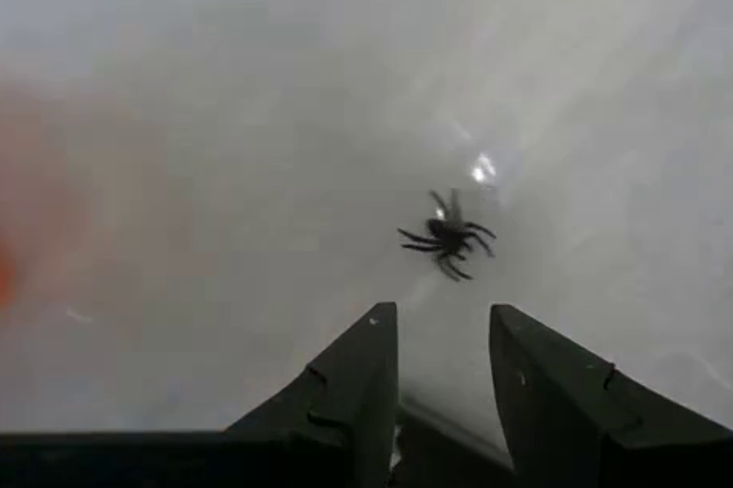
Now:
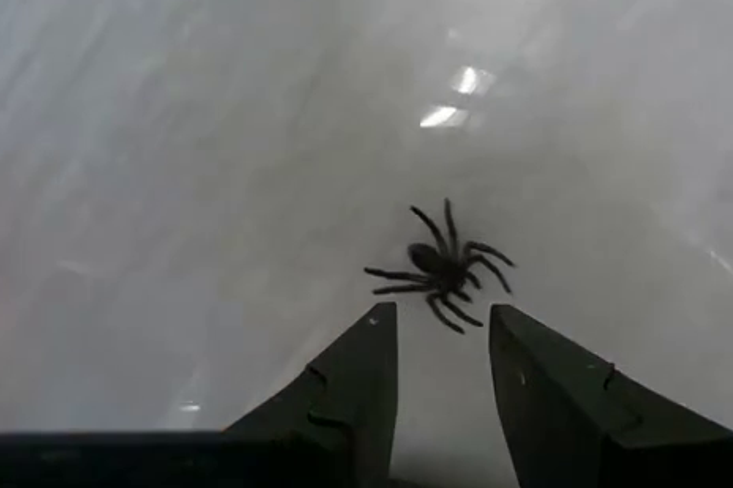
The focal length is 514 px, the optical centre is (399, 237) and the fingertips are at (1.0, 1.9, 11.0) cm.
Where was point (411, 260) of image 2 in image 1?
[426, 228]
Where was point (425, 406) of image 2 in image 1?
[427, 346]
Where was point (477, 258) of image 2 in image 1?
[471, 233]
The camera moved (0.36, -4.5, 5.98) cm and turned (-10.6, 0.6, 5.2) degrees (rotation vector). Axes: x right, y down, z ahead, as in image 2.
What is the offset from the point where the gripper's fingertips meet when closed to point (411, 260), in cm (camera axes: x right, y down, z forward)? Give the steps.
Match in image 1: (426, 228)
Lens distortion: small
With the camera's turn undone = (426, 228) rotated by (10.6, -0.6, -5.2) degrees = (416, 129)
Shift in y = 129 - 260 = -131 px
Pixels from centre = 129 - 237 = -108 px
Depth = (focal length * move down - pixels from centre * move ahead) / shift = (514 * (-4.5) - (-108) * 5.98) / (-131) = (-2313 - (-645.84)) / (-131) = -1667.16 / (-131) = 12.7 cm
Right of the camera = (x - centre x) * depth / focal length = (411 - 399) * 12.7 / 514 = 0.3 cm
Down from the camera = (y - centre y) * depth / focal length = (260 - 237) * 12.7 / 514 = 0.6 cm
Offset = (right, down, depth) - fingertips = (0.3, 0.6, 12.7) - (1.0, 1.9, 11.0) = (-0.7, -1.3, 1.7) cm
Is that point where the fingertips would close? no
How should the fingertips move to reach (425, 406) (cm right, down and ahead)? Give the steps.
Match in image 1: (427, 346)
Lens distortion: small
With the camera's turn undone = (427, 346) rotated by (10.6, -0.6, -5.2) degrees = (426, 247)
Shift in y = 247 - 406 = -159 px
Pixels from centre = 247 - 237 = 10 px
Depth = (focal length * move down - pixels from centre * move ahead) / shift = (514 * (-4.5) - 10 * 5.98) / (-159) = (-2313 - 59.8) / (-159) = -2372.8 / (-159) = 14.9 cm
Right of the camera = (x - centre x) * depth / focal length = (425 - 399) * 14.9 / 514 = 0.8 cm
Down from the camera = (y - centre y) * depth / focal length = (406 - 237) * 14.9 / 514 = 4.9 cm
Offset = (right, down, depth) - fingertips = (0.8, 4.9, 14.9) - (1.0, 1.9, 11.0) = (-0.2, 3.0, 3.9) cm
Is that point where the fingertips would close? no
